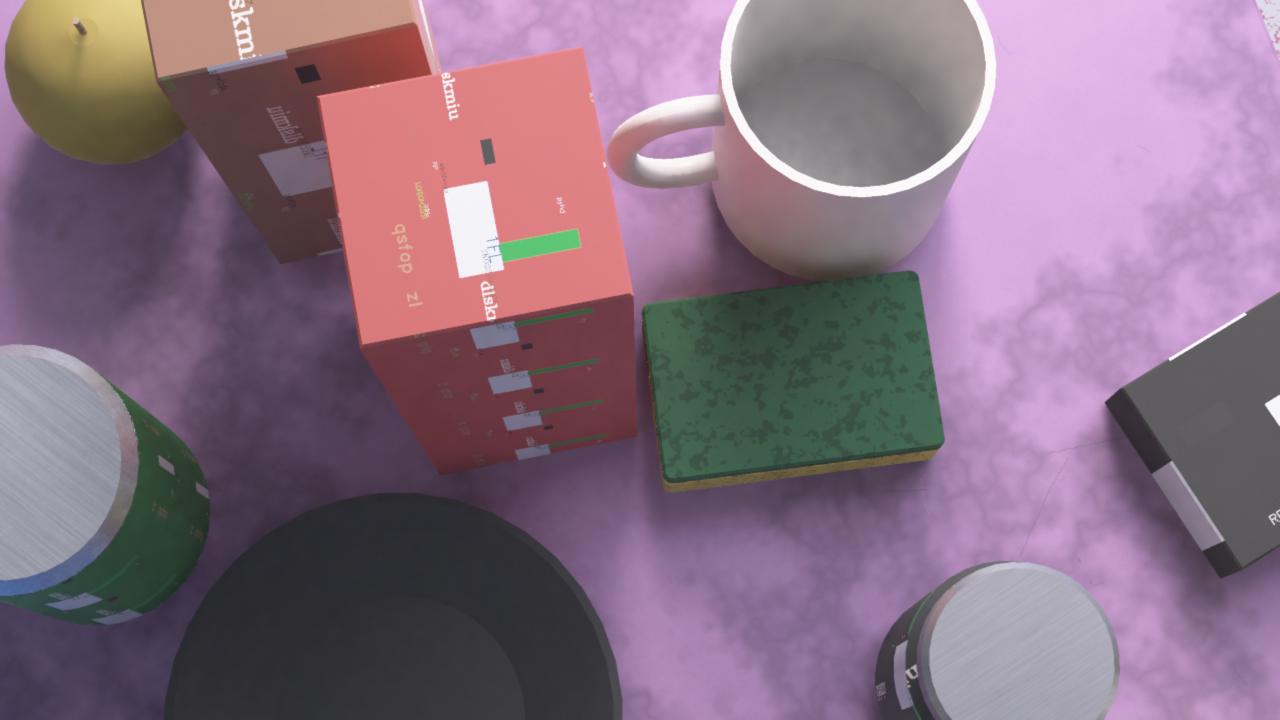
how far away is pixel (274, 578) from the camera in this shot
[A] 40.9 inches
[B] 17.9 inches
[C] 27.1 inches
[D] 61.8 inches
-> C
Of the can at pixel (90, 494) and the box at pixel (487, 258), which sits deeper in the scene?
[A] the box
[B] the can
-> B
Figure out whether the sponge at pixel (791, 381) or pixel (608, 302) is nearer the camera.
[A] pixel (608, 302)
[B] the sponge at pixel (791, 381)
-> A
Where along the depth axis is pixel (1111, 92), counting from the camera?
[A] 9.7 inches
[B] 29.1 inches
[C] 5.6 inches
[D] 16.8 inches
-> B
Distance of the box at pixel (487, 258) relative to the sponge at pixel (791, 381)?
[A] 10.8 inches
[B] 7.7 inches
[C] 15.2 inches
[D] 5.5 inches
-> B
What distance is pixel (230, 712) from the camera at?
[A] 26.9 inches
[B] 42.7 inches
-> A
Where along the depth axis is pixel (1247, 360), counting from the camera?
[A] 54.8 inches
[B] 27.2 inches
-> B
